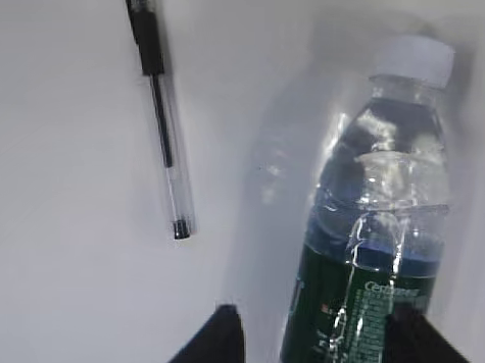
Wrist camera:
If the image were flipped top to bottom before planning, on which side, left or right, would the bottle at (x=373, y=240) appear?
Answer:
Right.
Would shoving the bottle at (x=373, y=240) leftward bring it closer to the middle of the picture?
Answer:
Yes.
